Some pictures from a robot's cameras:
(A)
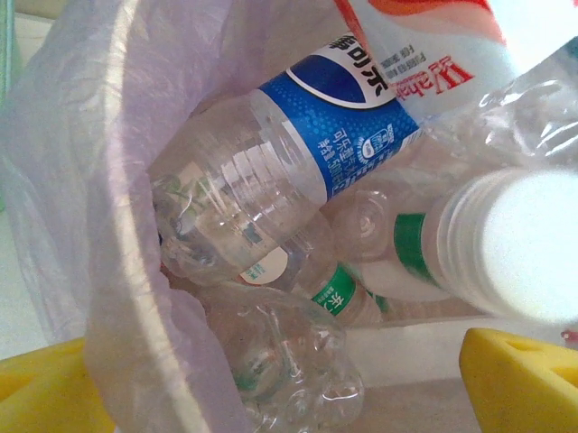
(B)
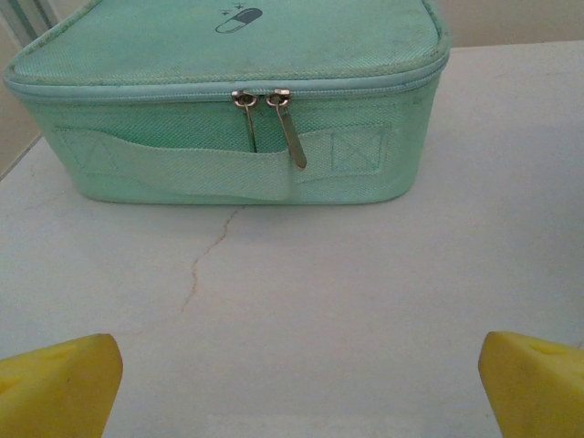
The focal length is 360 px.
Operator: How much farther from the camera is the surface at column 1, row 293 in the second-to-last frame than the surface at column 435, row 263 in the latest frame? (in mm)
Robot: 83 mm
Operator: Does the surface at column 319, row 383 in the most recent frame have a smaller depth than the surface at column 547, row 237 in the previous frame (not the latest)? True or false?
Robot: false
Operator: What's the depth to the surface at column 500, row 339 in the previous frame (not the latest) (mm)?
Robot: 81 mm
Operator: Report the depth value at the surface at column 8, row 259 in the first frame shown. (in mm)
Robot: 290 mm
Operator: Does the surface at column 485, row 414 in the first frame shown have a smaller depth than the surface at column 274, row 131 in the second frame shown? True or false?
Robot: true
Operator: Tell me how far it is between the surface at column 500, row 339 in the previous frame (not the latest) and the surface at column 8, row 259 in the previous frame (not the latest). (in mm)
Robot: 349 mm
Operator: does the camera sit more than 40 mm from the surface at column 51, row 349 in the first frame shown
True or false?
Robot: true
